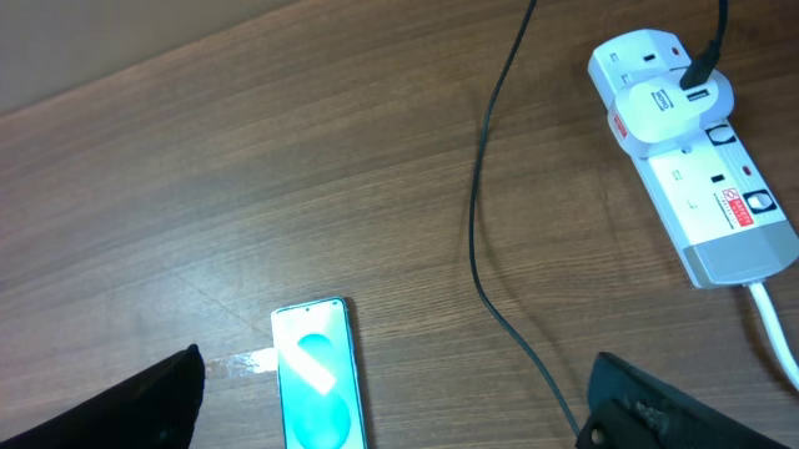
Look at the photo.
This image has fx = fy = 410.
### how far left or right do the fingers have to go to be in line with the phone
Measure in inches.
2.6 inches to the left.

### How far away along the pointing direction is the phone from the gripper fingertips in inches?
7.2 inches.

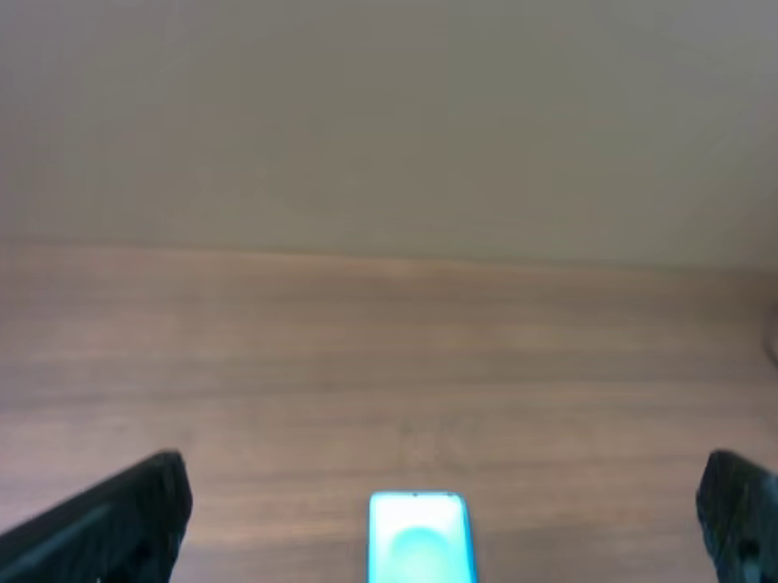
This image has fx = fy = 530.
### how far left or right do the fingers have to go to be in line with the phone
Measure in inches.
0.7 inches to the left.

### How far away along the pointing direction is the phone from the gripper fingertips in inches?
7.1 inches.

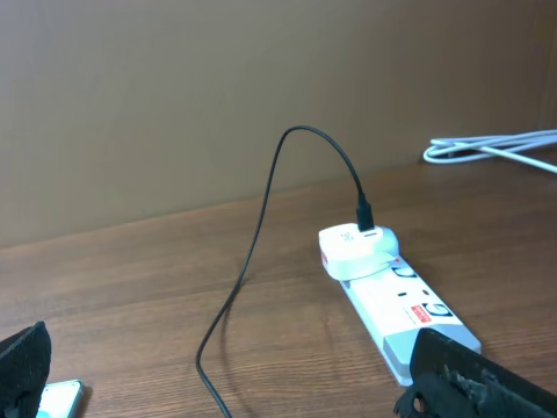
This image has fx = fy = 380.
### how far left or right do the fingers have to go to be in line with the phone
Measure in inches.
5.8 inches to the left.

### How far away along the pointing direction is the phone from the gripper fingertips in inches?
6.2 inches.

